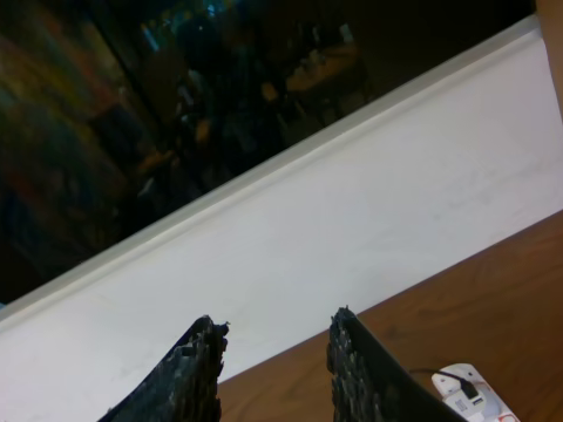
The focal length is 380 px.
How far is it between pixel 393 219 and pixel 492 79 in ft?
0.958

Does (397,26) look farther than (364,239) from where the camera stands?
No

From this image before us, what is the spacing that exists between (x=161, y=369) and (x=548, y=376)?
674 mm

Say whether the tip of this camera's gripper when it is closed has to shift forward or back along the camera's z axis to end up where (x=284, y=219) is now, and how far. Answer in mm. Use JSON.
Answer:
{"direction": "forward", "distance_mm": 600}

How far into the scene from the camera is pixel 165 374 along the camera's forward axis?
69 mm

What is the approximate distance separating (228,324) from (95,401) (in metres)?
0.339

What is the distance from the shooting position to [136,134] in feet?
2.239

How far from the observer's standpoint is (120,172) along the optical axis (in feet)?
2.303

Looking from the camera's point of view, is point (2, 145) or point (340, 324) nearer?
point (340, 324)

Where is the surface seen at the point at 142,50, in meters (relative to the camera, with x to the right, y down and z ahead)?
(-0.239, -0.275, 0.639)

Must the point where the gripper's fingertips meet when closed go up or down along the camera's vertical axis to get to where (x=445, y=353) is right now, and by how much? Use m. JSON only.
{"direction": "down", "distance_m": 0.209}

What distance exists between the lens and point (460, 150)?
70.2 centimetres

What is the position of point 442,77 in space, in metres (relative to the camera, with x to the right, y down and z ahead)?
(0.270, -0.224, 0.647)

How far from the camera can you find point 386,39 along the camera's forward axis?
0.667m

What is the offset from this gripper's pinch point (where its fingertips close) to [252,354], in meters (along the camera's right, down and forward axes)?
(-0.058, 0.273, 0.717)

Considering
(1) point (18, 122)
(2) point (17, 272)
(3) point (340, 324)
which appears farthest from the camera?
(2) point (17, 272)

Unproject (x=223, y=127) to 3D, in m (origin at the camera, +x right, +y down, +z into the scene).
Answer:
(-0.107, -0.154, 0.695)

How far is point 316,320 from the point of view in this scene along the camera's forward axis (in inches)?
31.67

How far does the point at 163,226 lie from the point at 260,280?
21.2 centimetres

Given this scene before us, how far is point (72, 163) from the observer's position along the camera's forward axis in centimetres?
68.2

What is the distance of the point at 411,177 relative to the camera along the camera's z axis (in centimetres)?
70.6

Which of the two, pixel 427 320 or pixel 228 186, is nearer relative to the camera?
pixel 228 186

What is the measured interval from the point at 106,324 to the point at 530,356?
0.729m

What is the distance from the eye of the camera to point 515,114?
692 mm

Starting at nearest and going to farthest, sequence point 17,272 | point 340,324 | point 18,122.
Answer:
point 340,324, point 18,122, point 17,272

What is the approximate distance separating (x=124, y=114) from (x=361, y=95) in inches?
16.92

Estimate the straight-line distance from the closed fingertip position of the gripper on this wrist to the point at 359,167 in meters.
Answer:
0.611
